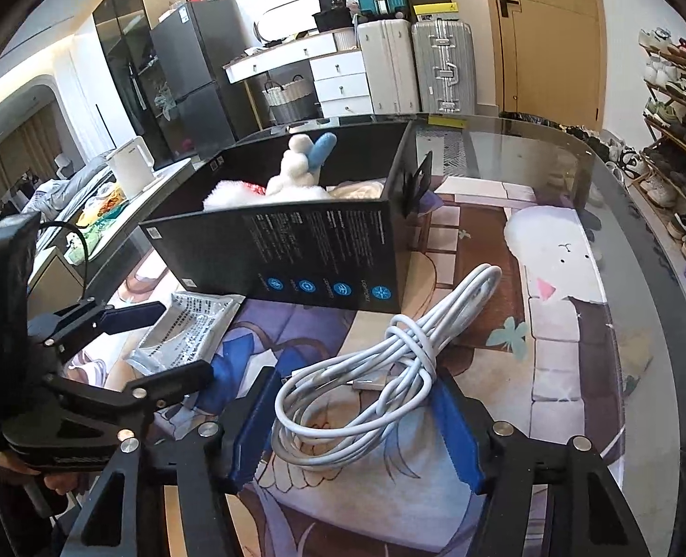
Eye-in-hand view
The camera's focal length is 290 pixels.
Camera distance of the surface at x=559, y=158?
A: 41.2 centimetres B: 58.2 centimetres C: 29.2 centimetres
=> C
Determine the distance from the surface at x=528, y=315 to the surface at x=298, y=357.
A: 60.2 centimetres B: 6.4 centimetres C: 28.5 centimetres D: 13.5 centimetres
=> D
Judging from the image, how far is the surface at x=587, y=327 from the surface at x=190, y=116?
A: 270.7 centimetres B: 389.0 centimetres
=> A
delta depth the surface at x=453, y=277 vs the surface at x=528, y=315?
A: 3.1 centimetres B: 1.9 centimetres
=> A
